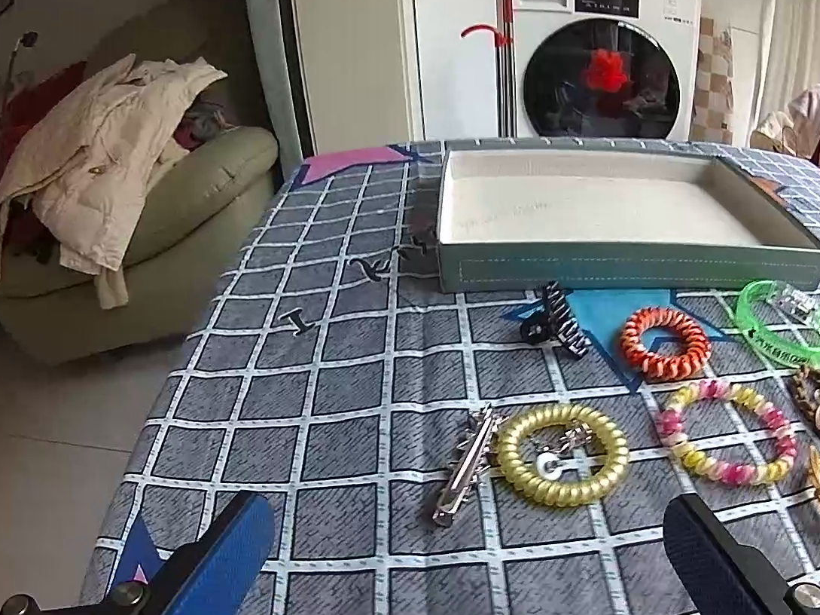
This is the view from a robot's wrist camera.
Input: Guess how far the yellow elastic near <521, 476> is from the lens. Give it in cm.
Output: 18.2 cm
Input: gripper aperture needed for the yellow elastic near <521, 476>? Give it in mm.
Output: 56 mm
